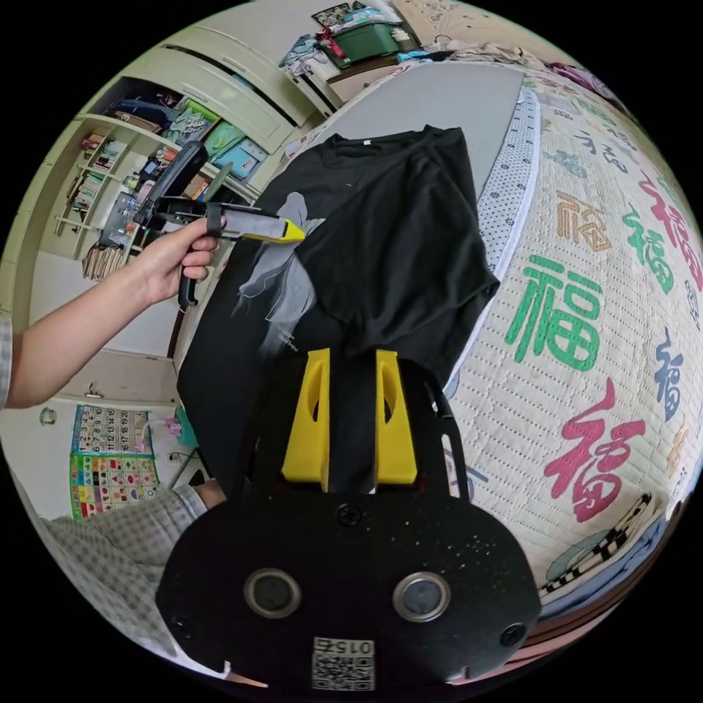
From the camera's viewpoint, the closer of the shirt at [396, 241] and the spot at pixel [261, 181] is the shirt at [396, 241].
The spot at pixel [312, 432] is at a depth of 0.07m.
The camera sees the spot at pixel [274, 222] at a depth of 0.22m.
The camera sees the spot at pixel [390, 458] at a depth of 0.06m.
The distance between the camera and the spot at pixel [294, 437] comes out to 0.07m.
